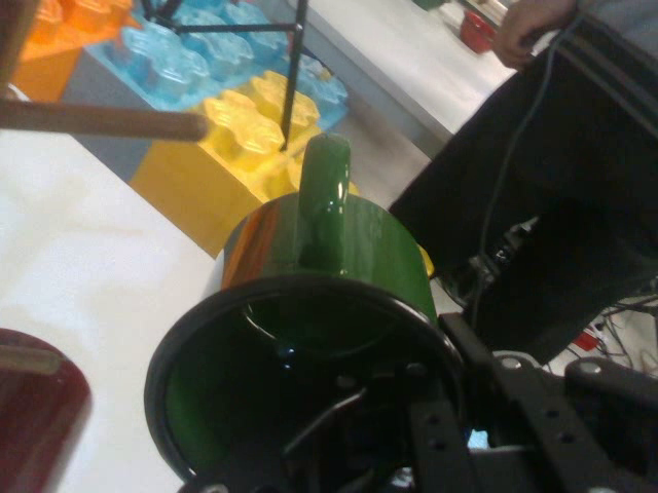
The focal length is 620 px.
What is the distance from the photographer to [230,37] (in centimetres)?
101.7

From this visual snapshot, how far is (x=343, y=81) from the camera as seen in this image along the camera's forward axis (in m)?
1.25

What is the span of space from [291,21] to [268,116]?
33.8cm

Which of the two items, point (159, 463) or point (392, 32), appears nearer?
point (159, 463)

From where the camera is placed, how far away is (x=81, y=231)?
0.51 m

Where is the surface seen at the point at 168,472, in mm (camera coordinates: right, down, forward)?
(-109, 154, 423)

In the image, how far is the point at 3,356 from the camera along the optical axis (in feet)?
0.76

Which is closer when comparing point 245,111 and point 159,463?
point 159,463

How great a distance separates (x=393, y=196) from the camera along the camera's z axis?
2116 mm

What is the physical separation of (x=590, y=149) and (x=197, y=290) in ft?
1.81

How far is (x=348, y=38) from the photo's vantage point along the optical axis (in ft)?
3.99

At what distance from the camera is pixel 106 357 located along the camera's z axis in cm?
44.8

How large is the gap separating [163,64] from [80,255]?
0.46 m

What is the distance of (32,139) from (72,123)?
1.341 ft

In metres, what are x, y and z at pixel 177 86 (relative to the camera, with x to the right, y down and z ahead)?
(-0.214, -0.223, 0.875)

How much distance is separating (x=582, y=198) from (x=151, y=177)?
0.60 metres

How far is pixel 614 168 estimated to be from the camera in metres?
0.80

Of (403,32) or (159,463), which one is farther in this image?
(403,32)

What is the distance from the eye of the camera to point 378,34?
1.36 meters

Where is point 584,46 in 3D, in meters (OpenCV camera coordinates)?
(0.318, -0.250, 0.787)

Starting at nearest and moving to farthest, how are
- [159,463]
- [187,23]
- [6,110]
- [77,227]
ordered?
[6,110]
[159,463]
[77,227]
[187,23]

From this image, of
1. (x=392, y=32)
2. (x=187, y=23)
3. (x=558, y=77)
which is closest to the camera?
(x=558, y=77)

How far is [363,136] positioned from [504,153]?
1423mm
